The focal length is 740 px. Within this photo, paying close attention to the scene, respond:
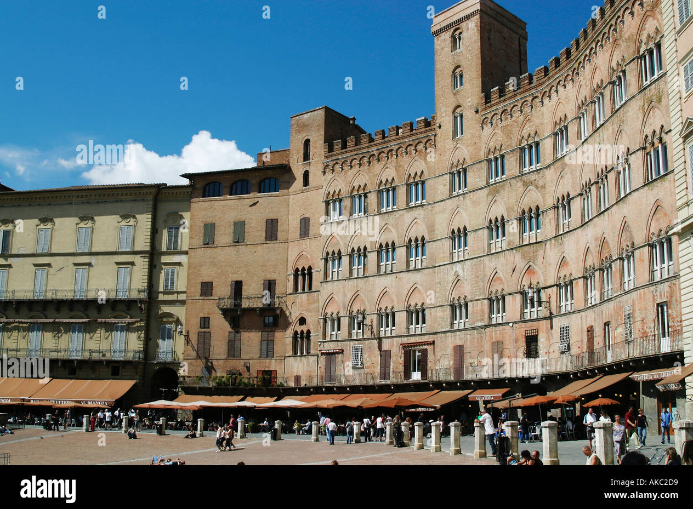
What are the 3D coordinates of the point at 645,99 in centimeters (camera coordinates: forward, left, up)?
(2984, -1211, 629)

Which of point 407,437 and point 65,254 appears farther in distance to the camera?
point 65,254

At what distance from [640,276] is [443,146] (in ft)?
65.9

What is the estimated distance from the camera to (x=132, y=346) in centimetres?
5587

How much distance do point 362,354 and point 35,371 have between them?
26144mm

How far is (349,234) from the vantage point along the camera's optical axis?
169 feet

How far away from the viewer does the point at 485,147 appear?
4457cm

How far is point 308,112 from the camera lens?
183ft

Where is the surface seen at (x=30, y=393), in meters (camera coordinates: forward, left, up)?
(53.81, 22.97, -10.14)

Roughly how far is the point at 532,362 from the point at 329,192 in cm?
2083

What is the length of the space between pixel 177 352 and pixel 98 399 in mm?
6496

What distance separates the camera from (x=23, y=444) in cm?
3675

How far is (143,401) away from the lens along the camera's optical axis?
55.3 m

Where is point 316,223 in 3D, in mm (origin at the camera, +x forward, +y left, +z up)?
(53470, 2165, 2227)

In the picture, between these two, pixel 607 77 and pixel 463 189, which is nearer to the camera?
pixel 607 77

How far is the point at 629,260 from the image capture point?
102ft

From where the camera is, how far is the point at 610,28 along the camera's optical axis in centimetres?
3386

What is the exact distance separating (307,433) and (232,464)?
19.4 m

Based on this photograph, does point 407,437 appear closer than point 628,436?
No

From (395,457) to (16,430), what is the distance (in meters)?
29.9

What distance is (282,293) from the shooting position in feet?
177

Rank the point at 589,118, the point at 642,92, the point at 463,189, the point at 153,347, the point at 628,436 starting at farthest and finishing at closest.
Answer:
1. the point at 153,347
2. the point at 463,189
3. the point at 589,118
4. the point at 642,92
5. the point at 628,436

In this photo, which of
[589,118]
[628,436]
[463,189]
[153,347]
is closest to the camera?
[628,436]
